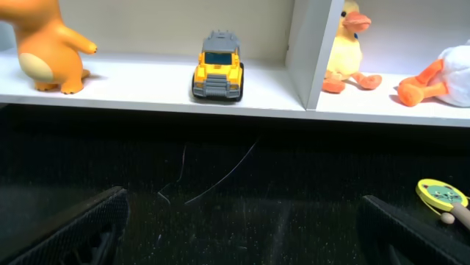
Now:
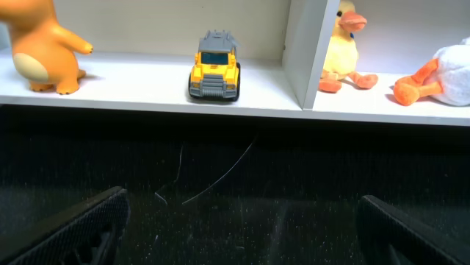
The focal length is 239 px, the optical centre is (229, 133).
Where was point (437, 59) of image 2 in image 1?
[442, 59]
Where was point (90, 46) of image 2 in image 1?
[95, 46]
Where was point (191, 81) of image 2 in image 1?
[194, 81]
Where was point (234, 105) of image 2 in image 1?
[237, 105]
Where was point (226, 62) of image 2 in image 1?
[230, 62]
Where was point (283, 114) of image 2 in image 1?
[286, 114]
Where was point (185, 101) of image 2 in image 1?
[188, 101]
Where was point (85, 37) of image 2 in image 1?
[90, 37]
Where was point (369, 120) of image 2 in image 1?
[373, 121]
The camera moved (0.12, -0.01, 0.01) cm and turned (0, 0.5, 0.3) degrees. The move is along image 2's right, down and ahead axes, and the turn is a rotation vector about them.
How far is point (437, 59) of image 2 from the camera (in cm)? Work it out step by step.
Match in image 1: (442, 59)
Lens distortion: small
Without the rotation = (442, 59) rotated by (0, -0.5, -0.3) degrees = (438, 58)
Parallax in x = 438 − 437 = 1 px, too small to triangulate
Depth by eye ≈ 30.9 cm
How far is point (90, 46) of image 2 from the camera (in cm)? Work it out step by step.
Match in image 1: (95, 46)
Lens distortion: small
Without the rotation = (95, 46) rotated by (0, -0.5, -0.3) degrees = (92, 46)
Parallax in x = 92 − 90 = 2 px, too small to triangulate
Depth by eye ≈ 30.1 cm
